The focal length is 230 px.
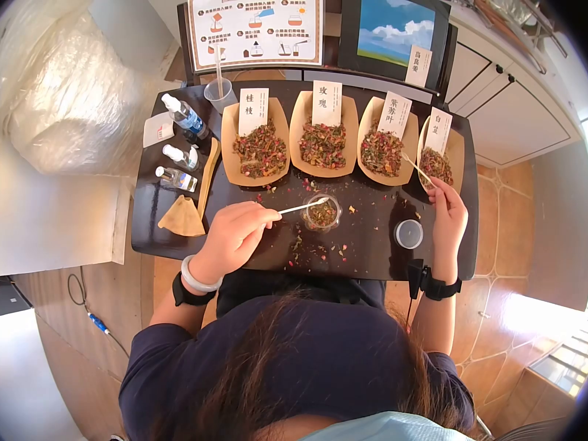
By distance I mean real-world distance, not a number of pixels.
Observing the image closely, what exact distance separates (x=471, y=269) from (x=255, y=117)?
0.581m

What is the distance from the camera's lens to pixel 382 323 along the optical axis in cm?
22.9

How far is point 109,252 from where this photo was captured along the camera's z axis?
1.051m

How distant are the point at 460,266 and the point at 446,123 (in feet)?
1.033

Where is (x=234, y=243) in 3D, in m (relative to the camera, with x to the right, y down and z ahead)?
(-0.067, 0.025, 0.246)

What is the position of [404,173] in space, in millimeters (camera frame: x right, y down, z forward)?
(210, -89, 383)

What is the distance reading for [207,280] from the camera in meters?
0.278

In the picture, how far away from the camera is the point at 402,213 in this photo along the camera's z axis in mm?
488

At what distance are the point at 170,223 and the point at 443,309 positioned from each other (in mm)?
522

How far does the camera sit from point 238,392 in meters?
0.135

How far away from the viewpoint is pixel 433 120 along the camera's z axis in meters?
0.372

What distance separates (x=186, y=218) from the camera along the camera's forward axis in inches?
15.58

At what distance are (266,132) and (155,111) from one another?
11.87 inches

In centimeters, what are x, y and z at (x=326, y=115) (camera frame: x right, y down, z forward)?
(6.5, -20.0, 39.8)

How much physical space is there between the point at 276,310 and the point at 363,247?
234 millimetres

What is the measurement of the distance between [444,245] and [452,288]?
0.076m

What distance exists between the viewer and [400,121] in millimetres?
389

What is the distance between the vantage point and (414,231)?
40.6 centimetres
